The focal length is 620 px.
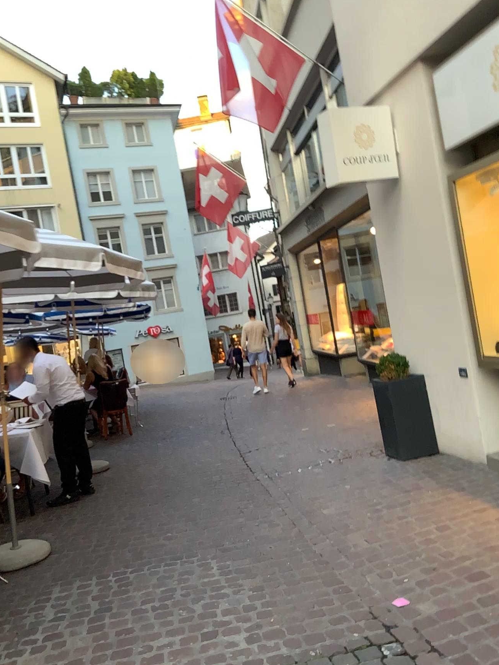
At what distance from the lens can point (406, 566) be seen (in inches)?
130

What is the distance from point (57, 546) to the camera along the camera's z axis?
4482 mm

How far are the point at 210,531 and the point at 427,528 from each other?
1464 mm

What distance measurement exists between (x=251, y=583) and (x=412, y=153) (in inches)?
137

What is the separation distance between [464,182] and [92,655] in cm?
389

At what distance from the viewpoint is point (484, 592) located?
9.48 ft

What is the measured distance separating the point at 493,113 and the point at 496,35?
46 centimetres

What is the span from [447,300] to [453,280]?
0.19m

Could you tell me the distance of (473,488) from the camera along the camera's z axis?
4300mm

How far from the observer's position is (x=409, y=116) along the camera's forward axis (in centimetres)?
495

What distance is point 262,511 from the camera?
4.58 metres

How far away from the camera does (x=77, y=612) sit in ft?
10.9

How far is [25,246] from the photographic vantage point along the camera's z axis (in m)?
2.49

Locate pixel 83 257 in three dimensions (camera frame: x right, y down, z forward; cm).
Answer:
(-102, -46, 378)

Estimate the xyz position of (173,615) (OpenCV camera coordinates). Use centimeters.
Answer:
(-38, 142, 314)

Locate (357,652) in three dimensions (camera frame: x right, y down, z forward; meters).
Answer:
(0.45, 1.32, 2.59)

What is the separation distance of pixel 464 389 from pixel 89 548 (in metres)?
2.97

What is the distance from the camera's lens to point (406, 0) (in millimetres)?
4690
